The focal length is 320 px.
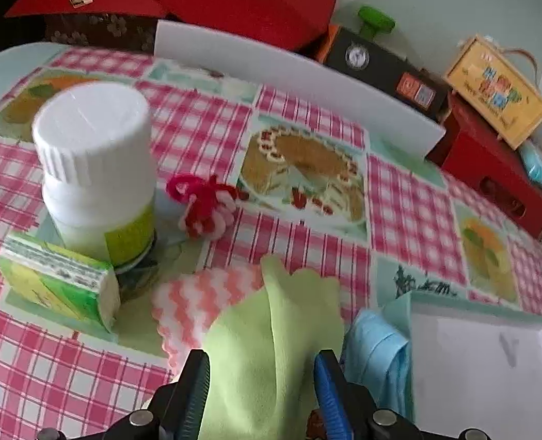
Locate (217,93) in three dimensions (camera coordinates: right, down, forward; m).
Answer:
(-0.052, -0.129, 0.299)

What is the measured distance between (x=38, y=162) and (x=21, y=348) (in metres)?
0.141

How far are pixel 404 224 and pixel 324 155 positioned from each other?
0.322 feet

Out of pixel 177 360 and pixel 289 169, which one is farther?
pixel 289 169

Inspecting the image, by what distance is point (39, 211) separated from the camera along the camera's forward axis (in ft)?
0.572

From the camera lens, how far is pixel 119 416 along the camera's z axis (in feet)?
0.409

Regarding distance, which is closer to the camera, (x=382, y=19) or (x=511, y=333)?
(x=511, y=333)

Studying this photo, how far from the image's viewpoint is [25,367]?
0.392ft

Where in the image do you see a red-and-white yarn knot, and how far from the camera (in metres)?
[204, 207], 0.191 metres

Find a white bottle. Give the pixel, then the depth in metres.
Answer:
(95, 170), 0.104 metres

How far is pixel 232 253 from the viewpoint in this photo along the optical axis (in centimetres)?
20.6

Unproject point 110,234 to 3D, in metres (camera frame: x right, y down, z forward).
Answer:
(-0.073, 0.004, 0.132)

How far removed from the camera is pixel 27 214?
0.170 meters

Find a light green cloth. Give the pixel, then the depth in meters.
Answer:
(260, 412), 0.103 meters

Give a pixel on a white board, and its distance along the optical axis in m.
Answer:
[297,77], 0.367 m

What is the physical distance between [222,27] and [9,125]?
10.38 inches

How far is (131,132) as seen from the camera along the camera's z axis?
107mm

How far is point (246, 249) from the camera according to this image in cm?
21.1

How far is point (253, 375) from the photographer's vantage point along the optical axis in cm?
11.6

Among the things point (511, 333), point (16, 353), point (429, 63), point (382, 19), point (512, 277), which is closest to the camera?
point (16, 353)

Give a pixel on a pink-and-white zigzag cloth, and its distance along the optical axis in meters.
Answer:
(198, 305), 0.165 meters

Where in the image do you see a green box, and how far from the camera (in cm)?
(59, 284), 11.6 cm

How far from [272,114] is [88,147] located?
23.0 cm
